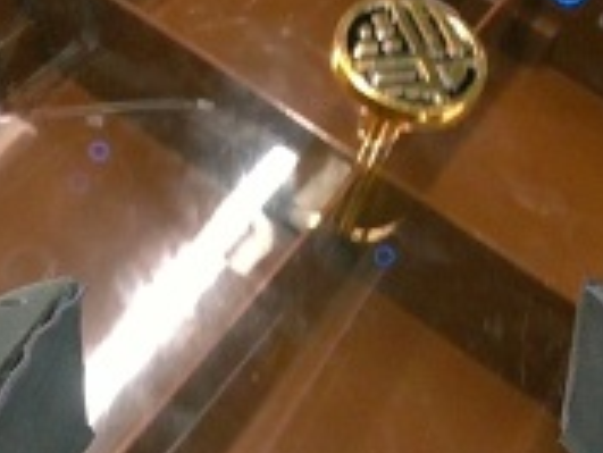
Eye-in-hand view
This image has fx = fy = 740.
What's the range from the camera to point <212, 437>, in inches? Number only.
7.8
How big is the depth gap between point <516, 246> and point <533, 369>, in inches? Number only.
1.4
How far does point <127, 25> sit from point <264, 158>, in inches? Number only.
2.1
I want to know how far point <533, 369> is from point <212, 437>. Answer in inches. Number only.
3.6
